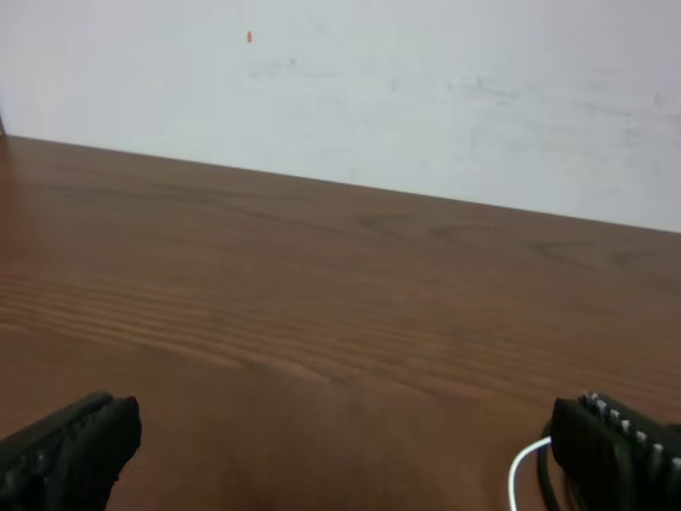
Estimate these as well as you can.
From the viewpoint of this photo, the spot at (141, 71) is 58.6 cm away.
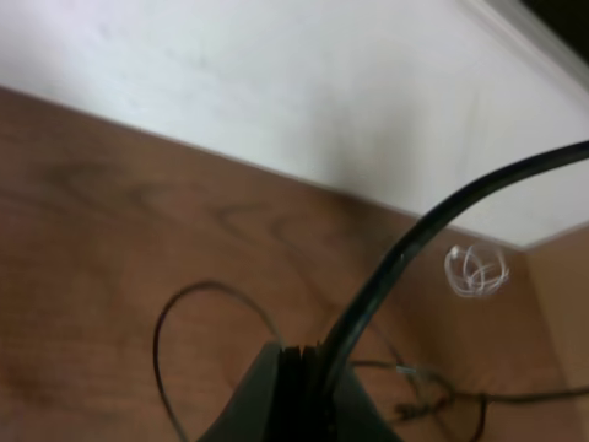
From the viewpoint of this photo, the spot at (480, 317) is 82.6 cm away.
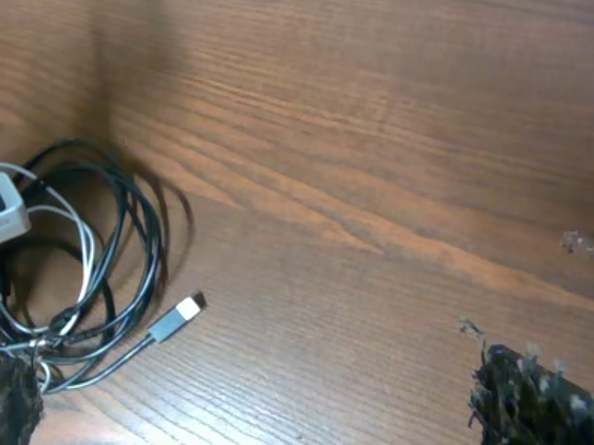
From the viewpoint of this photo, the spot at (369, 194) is 34.5 cm away.
